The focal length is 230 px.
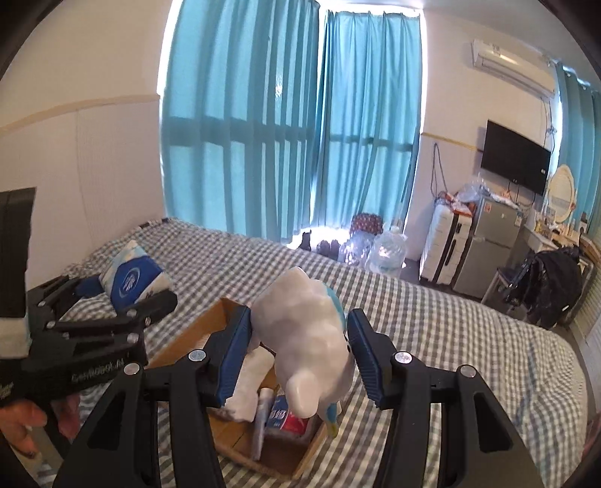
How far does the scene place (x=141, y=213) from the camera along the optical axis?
682 mm

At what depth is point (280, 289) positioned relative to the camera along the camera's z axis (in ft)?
0.344

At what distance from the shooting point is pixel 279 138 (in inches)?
56.41

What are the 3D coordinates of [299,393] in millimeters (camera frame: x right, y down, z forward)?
(0, 55, 78)

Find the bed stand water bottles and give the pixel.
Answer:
[387,247]

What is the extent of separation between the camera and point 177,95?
2.261 feet

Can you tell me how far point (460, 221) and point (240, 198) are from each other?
1.465 meters

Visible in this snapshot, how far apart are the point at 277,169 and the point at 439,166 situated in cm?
135.3

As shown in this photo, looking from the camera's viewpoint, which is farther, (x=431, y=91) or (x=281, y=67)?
(x=431, y=91)

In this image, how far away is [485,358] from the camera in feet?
0.993

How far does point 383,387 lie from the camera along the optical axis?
0.063m

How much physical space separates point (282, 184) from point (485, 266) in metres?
1.689

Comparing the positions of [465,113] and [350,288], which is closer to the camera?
[350,288]

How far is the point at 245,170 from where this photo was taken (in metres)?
1.239

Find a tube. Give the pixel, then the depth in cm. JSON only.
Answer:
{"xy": [263, 416], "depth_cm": 25.0}

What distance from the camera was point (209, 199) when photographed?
1.086 m

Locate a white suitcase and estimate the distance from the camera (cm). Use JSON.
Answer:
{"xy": [447, 244], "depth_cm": 145.0}

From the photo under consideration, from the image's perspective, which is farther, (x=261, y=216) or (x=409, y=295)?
(x=261, y=216)

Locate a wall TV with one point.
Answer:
(514, 157)

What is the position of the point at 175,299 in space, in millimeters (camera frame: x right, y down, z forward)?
(-94, 36, 155)

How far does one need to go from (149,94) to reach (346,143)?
1780mm

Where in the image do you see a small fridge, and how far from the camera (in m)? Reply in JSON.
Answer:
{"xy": [488, 244], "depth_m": 1.299}
